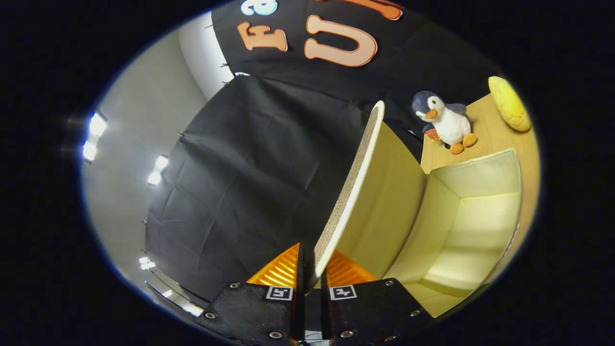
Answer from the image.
Operator: Along the viewing direction, how far away is the black cloth located at (250, 182)?
Robot: ~0.804 m.
Operator: What is the distance between the camera and the point at (321, 171)?
Robot: ~0.800 m.
Operator: Give the depth of the point at (306, 147) relative to the camera.
Robot: ~0.830 m.
Operator: how far apart the point at (214, 105) and the black cloth located at (250, 182)
Robot: ~0.928 m.
